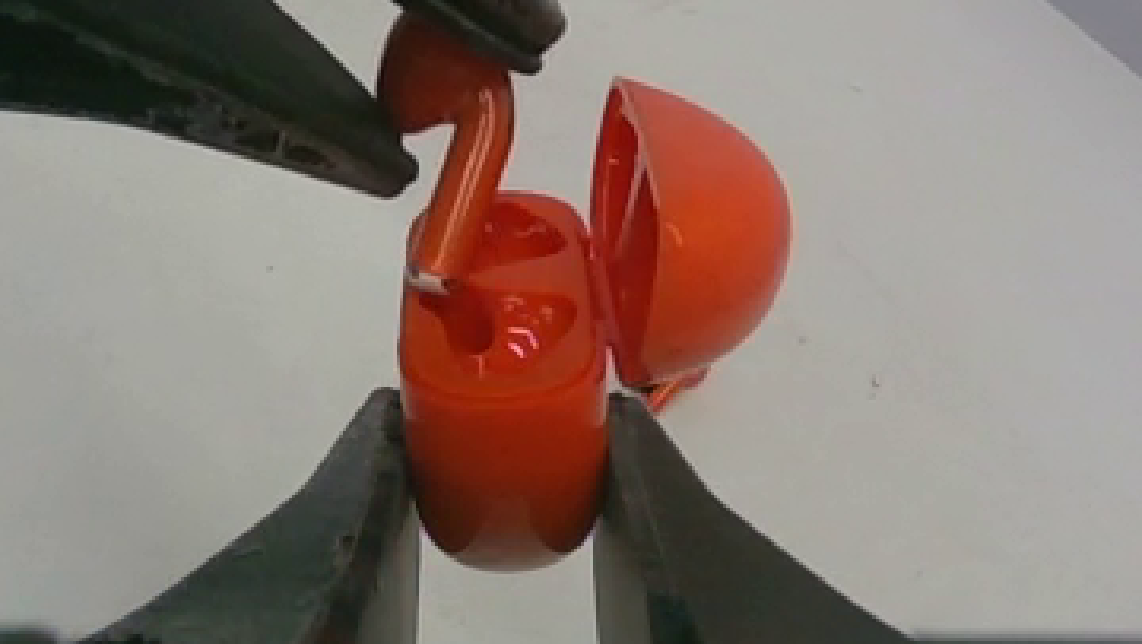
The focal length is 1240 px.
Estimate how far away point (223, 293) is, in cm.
37.8
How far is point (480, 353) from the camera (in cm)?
11.9
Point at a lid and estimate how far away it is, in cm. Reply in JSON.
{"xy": [686, 195], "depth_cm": 11.1}
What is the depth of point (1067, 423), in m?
0.427
